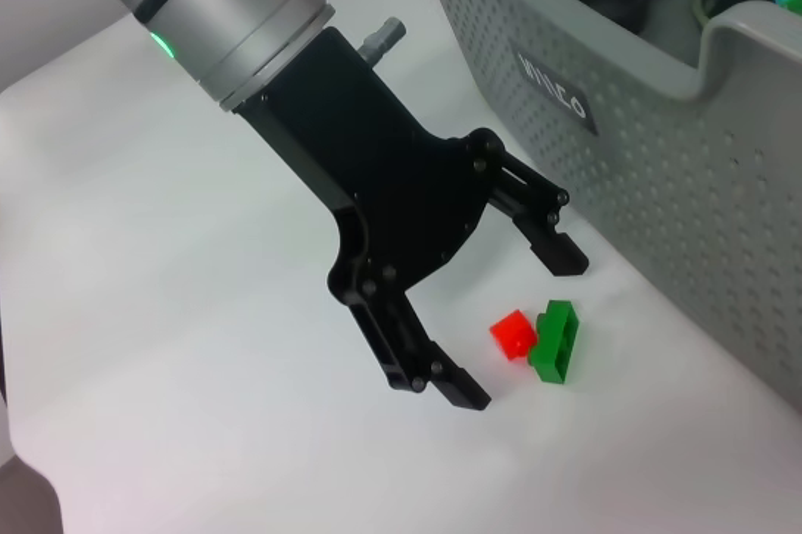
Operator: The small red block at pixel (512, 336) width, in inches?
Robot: 0.6 in
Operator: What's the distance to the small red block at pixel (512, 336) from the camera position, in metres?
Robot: 0.371 m
